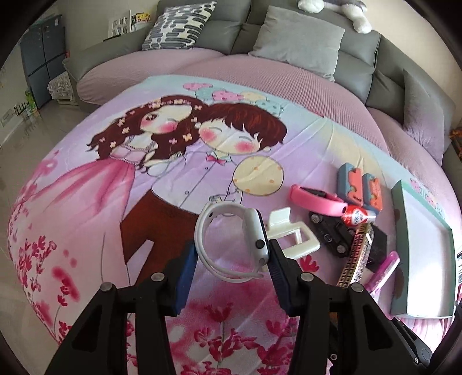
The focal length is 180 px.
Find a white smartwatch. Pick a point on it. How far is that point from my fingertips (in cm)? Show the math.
Where the fingertips would meet: pixel (229, 245), depth ~ 13.1 cm
White smartwatch: pixel (255, 230), depth ~ 10.7 cm
Forward = object depth - fingertip depth = 10.7 - 13.1 = -2.4 cm
Right of the fingertips ~ 1.6 cm
Down from the fingertips ~ -1.5 cm
Straight-line distance = sqrt(forward**2 + right**2 + down**2) = sqrt((-2.4)**2 + 1.6**2 + (-1.5)**2) = 3.3 cm
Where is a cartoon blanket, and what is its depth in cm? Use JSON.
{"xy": [115, 187], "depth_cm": 17.9}
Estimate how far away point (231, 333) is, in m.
0.117
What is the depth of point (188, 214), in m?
0.175
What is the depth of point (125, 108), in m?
0.268
